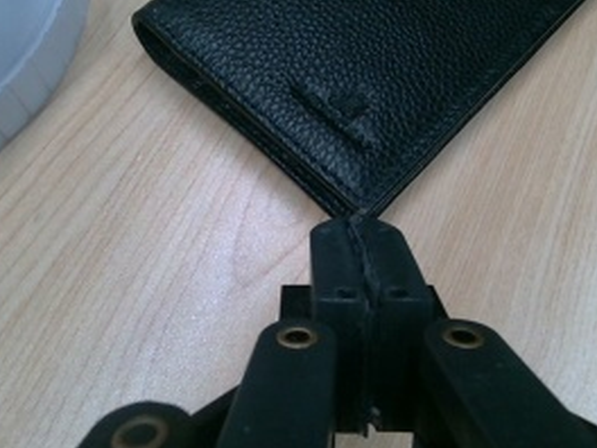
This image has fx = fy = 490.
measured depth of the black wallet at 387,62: 14.6 centimetres
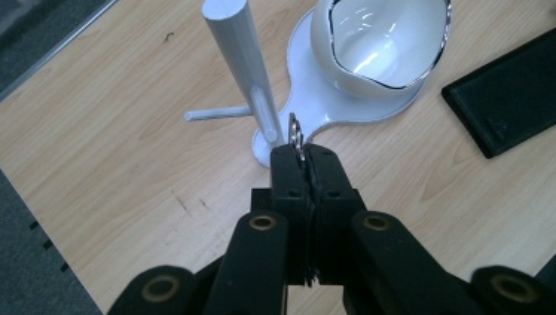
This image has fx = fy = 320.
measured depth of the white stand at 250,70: 16.7 centimetres
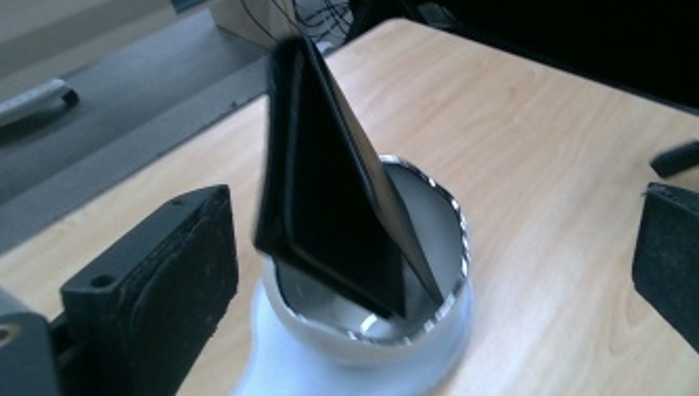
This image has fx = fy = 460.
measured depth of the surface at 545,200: 40.1 centimetres
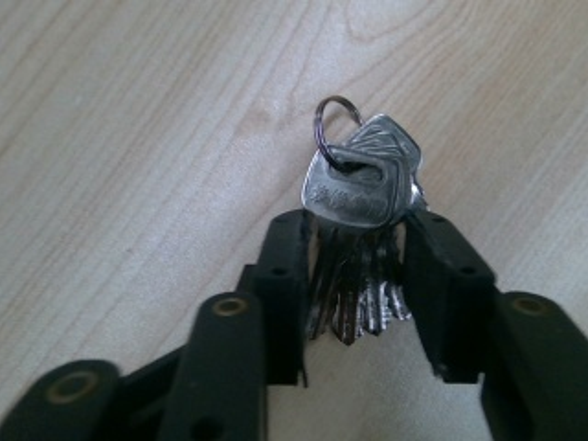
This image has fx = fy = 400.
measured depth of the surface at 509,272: 11.0 centimetres
